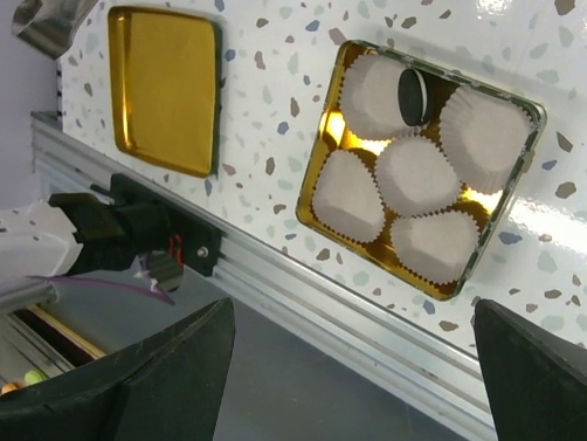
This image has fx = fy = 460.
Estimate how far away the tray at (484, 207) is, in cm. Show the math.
Real size ≈ 17.8 cm
Opposite edges: (316, 137), (506, 208)
Size in the image = √((506 − 316)² + (208 − 137)²) = 203 px
Distance from the camera = focal length × real size / size in the image = 460 × 17.8 / 203 = 40.3 cm
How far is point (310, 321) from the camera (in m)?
0.54
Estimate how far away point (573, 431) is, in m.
0.08
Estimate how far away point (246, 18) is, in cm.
46.9
